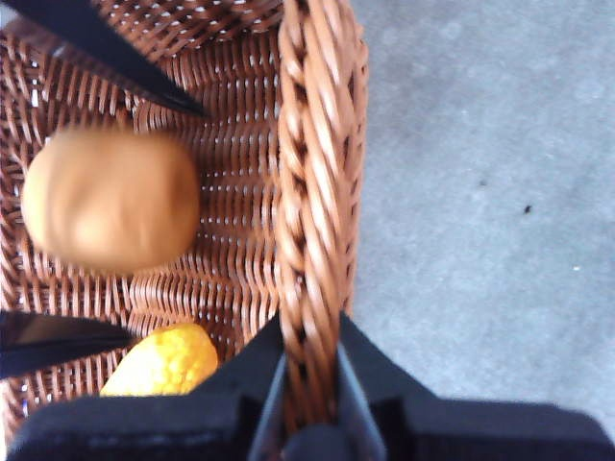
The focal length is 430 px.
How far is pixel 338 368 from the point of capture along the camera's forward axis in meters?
0.101

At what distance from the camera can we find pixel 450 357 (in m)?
0.226

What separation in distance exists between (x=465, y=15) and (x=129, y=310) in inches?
9.19

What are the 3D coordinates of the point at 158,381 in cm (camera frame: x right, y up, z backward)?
(-6.1, -5.9, -16.9)

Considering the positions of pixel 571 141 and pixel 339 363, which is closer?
pixel 339 363

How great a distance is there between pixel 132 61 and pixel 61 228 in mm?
70

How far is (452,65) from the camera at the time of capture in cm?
22.7

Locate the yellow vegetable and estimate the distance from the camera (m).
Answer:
(164, 363), 0.173 m

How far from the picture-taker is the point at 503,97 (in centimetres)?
21.6

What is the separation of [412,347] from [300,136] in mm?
168

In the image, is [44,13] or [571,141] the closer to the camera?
[44,13]

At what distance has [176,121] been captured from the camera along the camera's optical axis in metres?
0.214

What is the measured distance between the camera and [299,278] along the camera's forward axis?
101mm

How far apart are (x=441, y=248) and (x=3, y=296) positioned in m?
0.216

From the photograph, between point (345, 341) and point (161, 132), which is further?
point (161, 132)

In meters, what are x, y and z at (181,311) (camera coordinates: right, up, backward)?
(-0.065, -0.040, -0.209)

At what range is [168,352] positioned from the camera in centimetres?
17.5

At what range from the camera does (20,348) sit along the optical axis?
14.6 cm
